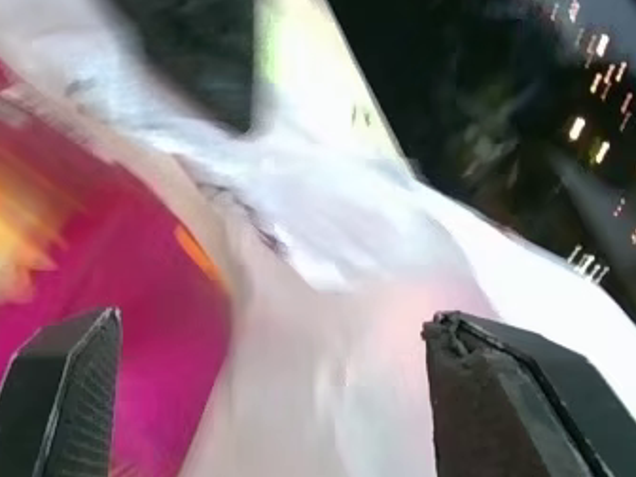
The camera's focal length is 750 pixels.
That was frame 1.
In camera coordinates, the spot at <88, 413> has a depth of three inches.
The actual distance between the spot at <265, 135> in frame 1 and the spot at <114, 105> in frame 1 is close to one inch.
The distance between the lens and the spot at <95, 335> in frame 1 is three inches.
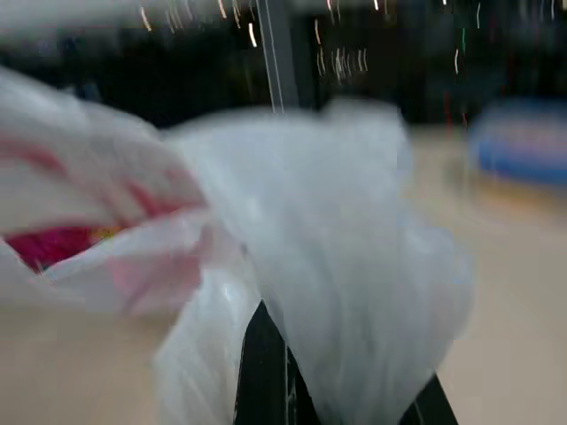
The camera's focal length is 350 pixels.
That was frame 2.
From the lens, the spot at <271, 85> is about thirty-one inches away.
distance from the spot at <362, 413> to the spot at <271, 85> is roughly thirty-one inches
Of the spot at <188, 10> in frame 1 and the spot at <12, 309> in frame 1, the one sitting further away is the spot at <12, 309> in frame 1.
